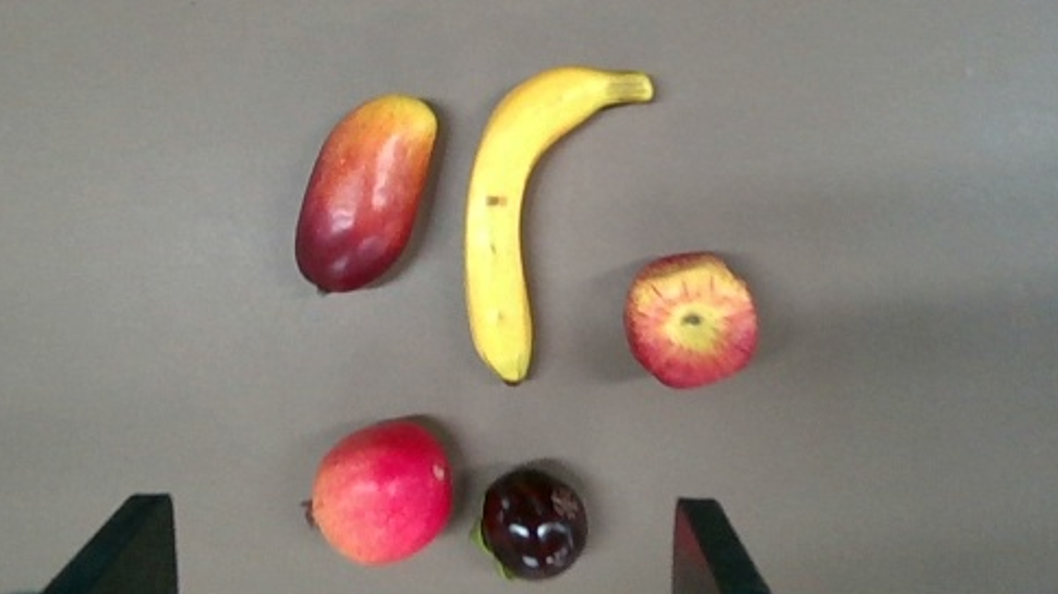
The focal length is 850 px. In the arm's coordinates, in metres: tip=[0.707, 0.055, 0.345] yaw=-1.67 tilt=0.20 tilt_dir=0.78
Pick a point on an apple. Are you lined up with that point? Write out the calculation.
Apple: at (691, 315)
Spot straight below the gripper: (550, 345)
Gap right in the picture: about 0.077 m
Gap up in the picture: about 0.022 m
Picture right, in the arm's axes = (cos(yaw), sin(yaw)) = (cos(-1.67), sin(-1.67)) = (-0.099, -0.995)
Picture up, in the arm's axes = (-sin(yaw), cos(yaw)) = (0.995, -0.099)
Move = gap right * picture right + gap up * picture up = 0.077 * (-0.099, -0.995) + 0.022 * (0.995, -0.099) = (0.014, -0.079) m
Target = tip + move = (0.707, 0.055) + (0.014, -0.079) = (0.721, -0.024) m
Distance to move = sqrt(0.014^2 + (-0.079)^2) = 0.080 m
Lined up (within 0.02 m)? 0.080 >= 0.02, so no
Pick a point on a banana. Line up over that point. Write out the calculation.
Banana: at (554, 101)
Spot straight below the gripper: (550, 345)
Gap right in the picture: about 0.007 m
Gap up in the picture: about 0.140 m
Picture right, in the arm's axes = (cos(yaw), sin(yaw)) = (cos(-1.67), sin(-1.67)) = (-0.099, -0.995)
Picture up, in the arm's axes = (-sin(yaw), cos(yaw)) = (0.995, -0.099)
Move = gap right * picture right + gap up * picture up = 0.007 * (-0.099, -0.995) + 0.140 * (0.995, -0.099) = (0.139, -0.021) m
Target = tip + move = (0.707, 0.055) + (0.139, -0.021) = (0.846, 0.034) m
Distance to move = sqrt(0.139^2 + (-0.021)^2) = 0.141 m
Lined up to begin with (within 0.02 m)? 0.141 >= 0.02, so no
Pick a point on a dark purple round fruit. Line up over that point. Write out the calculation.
Dark purple round fruit: at (536, 516)
Spot straight below the gripper: (550, 345)
Gap right in the picture: about -0.006 m
Gap up in the picture: about -0.087 m
Picture right, in the arm's axes = (cos(yaw), sin(yaw)) = (cos(-1.67), sin(-1.67)) = (-0.099, -0.995)
Picture up, in the arm's axes = (-sin(yaw), cos(yaw)) = (0.995, -0.099)
Move = gap right * picture right + gap up * picture up = -0.006 * (-0.099, -0.995) + (-0.087) * (0.995, -0.099) = (-0.086, 0.015) m
Target = tip + move = (0.707, 0.055) + (-0.086, 0.015) = (0.621, 0.070) m
Distance to move = sqrt((-0.086)^2 + 0.015^2) = 0.087 m
Lined up to begin with (within 0.02 m)? 0.087 >= 0.02, so no
